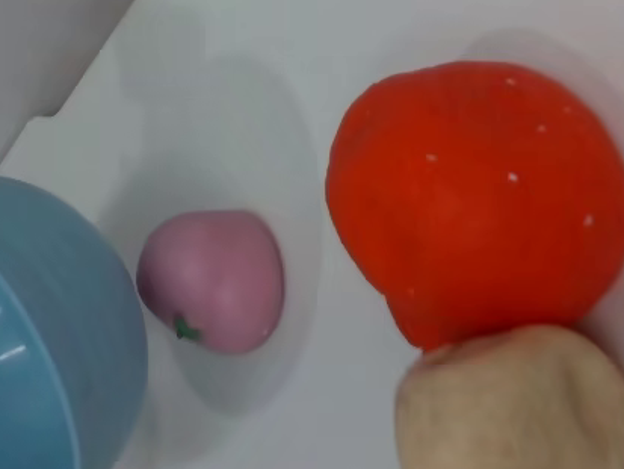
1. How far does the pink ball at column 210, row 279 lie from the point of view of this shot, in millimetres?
364 mm.
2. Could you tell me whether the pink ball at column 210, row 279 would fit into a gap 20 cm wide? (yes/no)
Yes.
